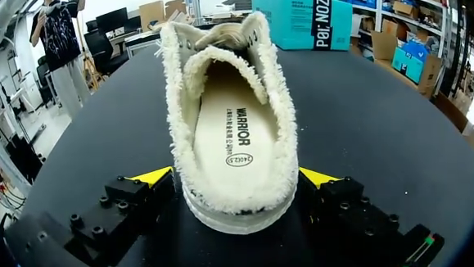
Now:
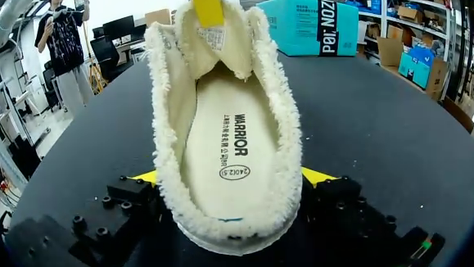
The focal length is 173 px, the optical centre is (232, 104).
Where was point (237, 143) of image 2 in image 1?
[240, 134]
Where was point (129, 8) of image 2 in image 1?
[123, 0]
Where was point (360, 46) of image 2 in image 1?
[354, 38]
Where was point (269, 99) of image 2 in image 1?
[269, 96]
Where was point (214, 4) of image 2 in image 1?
moved
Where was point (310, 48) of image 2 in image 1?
[304, 42]
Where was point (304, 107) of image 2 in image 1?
[298, 100]
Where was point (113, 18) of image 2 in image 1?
[107, 11]
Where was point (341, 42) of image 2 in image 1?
[335, 37]
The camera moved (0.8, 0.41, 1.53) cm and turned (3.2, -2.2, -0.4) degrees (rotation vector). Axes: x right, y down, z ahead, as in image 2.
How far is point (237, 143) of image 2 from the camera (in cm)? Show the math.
Match in image 1: (240, 134)
Lens distortion: small
Corrected for the turn = (240, 134) rotated by (-3.2, 2.2, 0.4) degrees = (247, 144)
Parallax in x = 247 - 237 = 10 px
Pixels from centre = 247 - 232 = 15 px
Depth = (focal length · move right - pixels from centre · move ahead) / parallax = (173 · 0.8 - 15 · 1.53) / 10 = (138.4 - 22.95) / 10 = 115.45 / 10 = 11.5 cm
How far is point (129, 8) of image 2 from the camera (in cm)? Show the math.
Match in image 1: (123, 0)
Lens distortion: too large to triangulate
Estimated depth ≈ 233.3 cm
